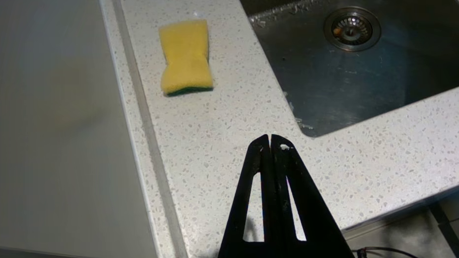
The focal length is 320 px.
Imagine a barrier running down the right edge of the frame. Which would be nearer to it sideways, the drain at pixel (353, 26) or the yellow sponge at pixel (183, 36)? the drain
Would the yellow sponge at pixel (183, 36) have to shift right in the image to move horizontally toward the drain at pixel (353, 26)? yes
